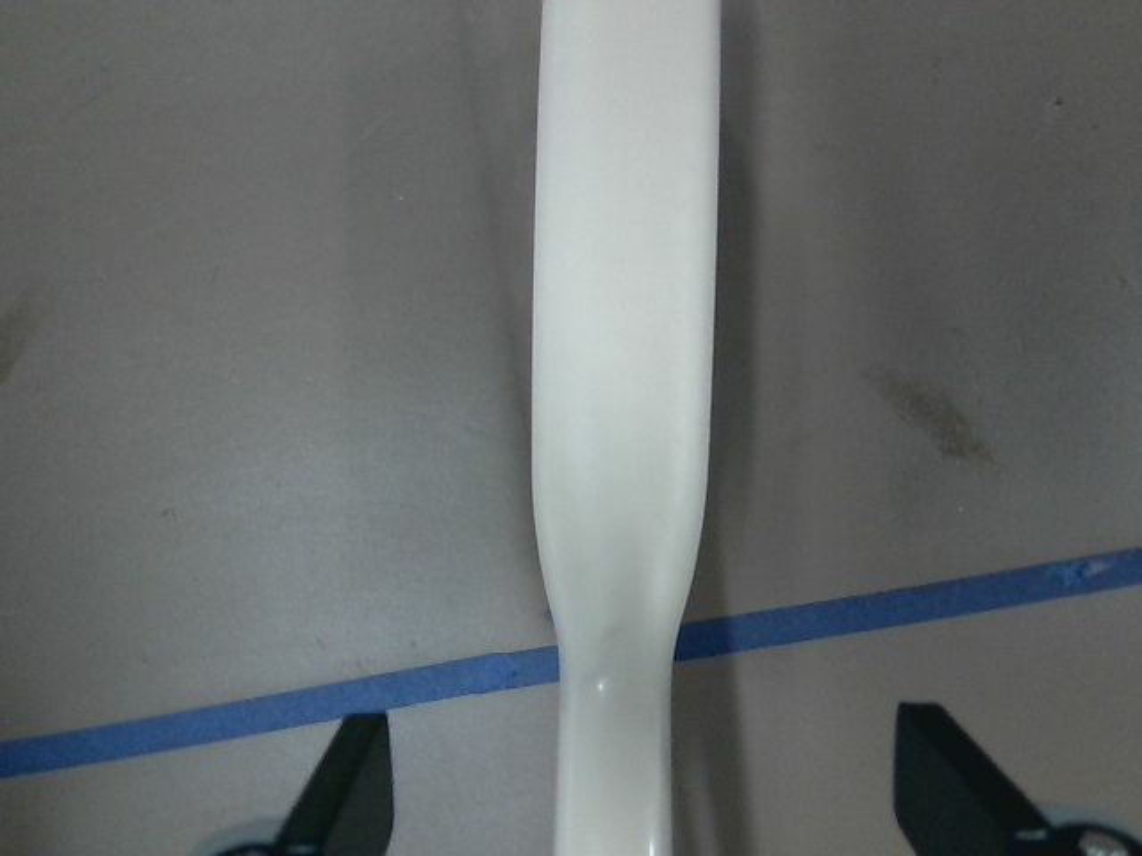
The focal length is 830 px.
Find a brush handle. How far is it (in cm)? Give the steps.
Location: (628, 66)
Endpoints: (533, 425), (708, 429)
Apparent span = √((708 - 533)² + (429 - 425)²) = 175 px
Physical span ≈ 3.8 cm
Distance from the camera = focal length × physical span / apparent span = 830 × 3.8 / 175 = 18.0 cm
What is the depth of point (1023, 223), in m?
0.225
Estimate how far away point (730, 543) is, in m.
0.226
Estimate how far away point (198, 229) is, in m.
0.228
